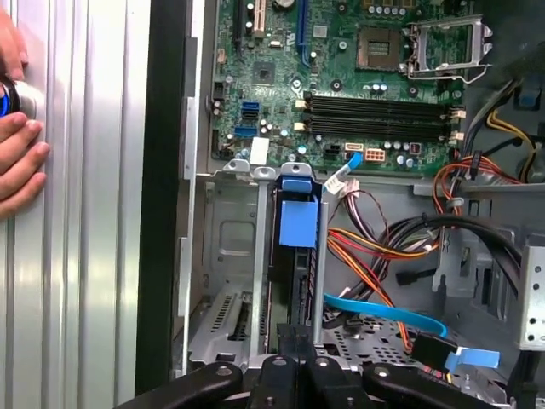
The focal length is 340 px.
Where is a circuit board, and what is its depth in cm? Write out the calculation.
Position in the image: (345, 57)
Edge pixels: (214, 74), (463, 89)
Apparent size = sqrt((463 - 214)^2 + (89 - 74)^2) = 249 px
Actual size ≈ 24.6 cm
Depth = focal length * actual size / apparent size = 340 * 24.6 / 249 = 33.6 cm
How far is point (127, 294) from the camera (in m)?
0.362
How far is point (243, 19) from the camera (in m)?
0.324
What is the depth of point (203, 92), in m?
0.305
